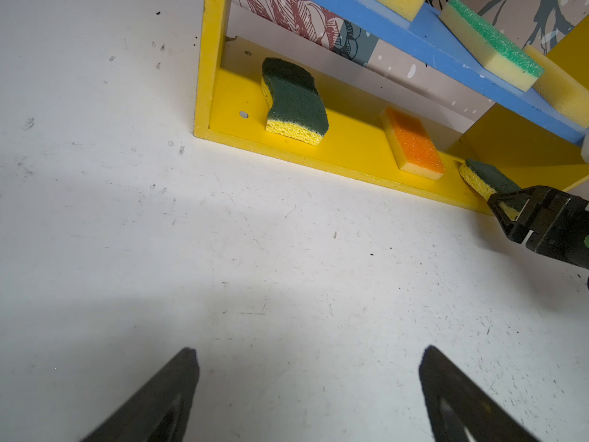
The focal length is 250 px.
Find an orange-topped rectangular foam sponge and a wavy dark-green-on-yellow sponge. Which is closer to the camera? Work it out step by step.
Orange-topped rectangular foam sponge: pixel (415, 152), depth ≈ 34.2 cm
Wavy dark-green-on-yellow sponge: pixel (297, 118), depth ≈ 26.1 cm
Compare the depths: 26.1 < 34.2
Answer: wavy dark-green-on-yellow sponge
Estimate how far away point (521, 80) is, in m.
0.24
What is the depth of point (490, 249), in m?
0.35
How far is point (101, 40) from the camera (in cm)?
25.4
